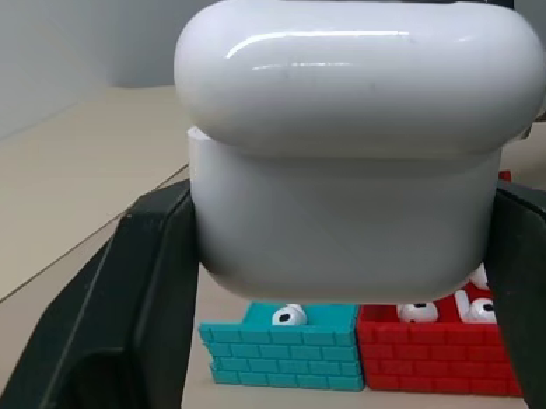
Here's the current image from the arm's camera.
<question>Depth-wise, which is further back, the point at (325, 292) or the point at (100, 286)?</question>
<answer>The point at (325, 292)</answer>
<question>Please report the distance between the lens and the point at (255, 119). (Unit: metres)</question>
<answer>0.072 meters</answer>
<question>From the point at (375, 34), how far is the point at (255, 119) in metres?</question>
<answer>0.019 meters</answer>
